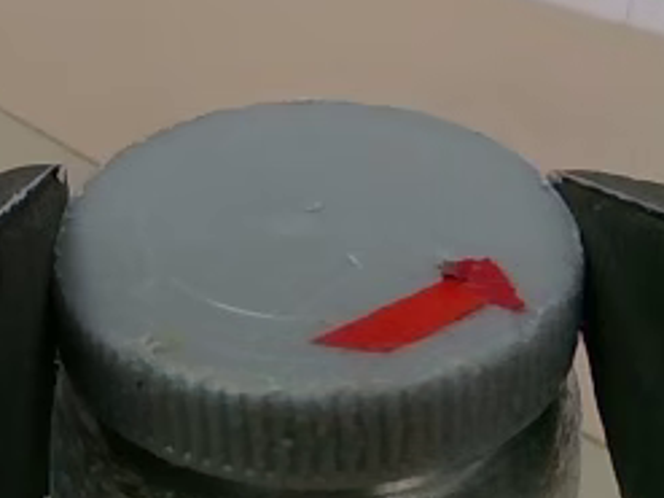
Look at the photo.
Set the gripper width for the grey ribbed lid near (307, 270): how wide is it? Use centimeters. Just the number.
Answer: 4.1
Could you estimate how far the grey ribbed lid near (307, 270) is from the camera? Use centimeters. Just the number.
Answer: 8.5
